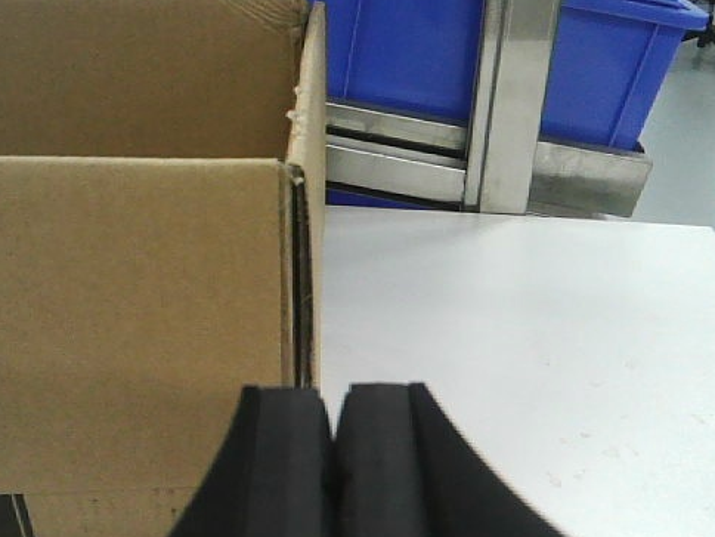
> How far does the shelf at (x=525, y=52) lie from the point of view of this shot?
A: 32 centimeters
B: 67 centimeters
B
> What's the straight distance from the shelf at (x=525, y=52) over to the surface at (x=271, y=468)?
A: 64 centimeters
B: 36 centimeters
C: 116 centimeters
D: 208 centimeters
A
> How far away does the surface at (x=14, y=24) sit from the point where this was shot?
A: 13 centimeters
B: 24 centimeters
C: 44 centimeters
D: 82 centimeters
C
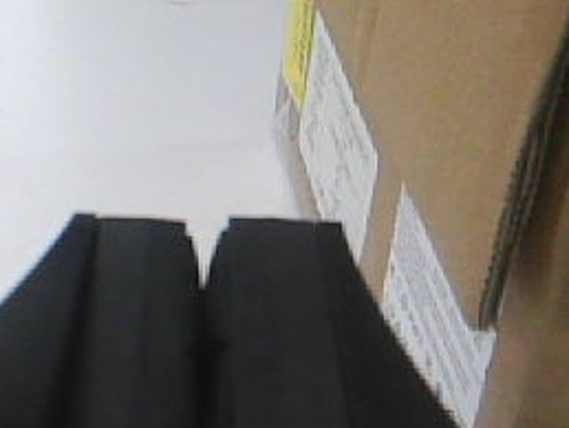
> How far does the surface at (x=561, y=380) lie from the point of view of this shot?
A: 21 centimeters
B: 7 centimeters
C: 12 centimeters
A
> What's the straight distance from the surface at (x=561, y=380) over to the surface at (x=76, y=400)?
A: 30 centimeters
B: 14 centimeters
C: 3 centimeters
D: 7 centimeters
B
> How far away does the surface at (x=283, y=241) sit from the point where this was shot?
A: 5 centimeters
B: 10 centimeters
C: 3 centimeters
B
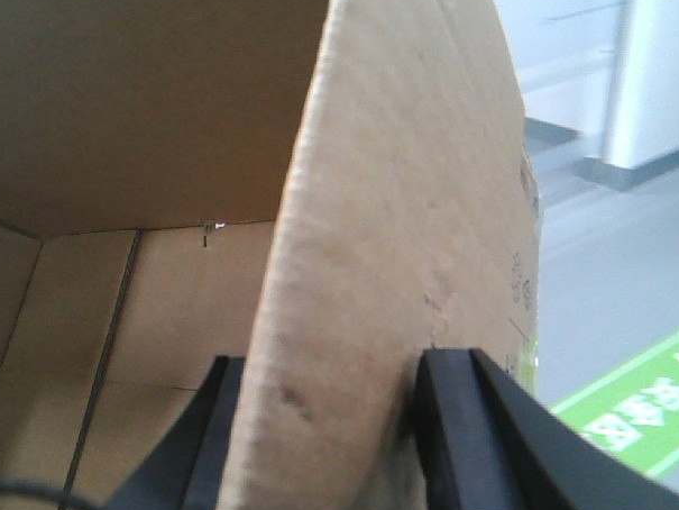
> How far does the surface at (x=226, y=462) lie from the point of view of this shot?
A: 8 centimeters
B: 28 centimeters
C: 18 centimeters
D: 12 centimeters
A
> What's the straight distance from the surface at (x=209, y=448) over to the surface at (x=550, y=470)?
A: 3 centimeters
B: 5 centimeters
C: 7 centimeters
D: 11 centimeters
B
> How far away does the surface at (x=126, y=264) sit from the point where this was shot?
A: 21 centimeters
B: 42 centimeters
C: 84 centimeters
B
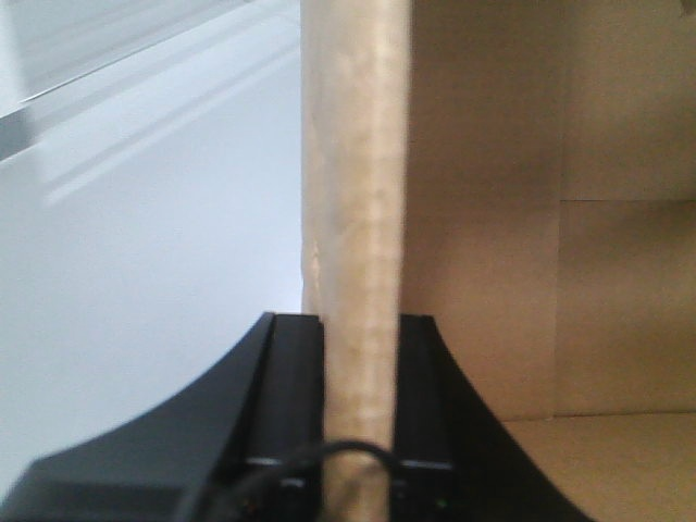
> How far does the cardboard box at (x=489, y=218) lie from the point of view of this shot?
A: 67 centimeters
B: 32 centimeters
B
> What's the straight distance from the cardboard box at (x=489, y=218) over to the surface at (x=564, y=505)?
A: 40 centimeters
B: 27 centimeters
B
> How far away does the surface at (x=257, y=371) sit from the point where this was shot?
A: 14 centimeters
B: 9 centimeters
B
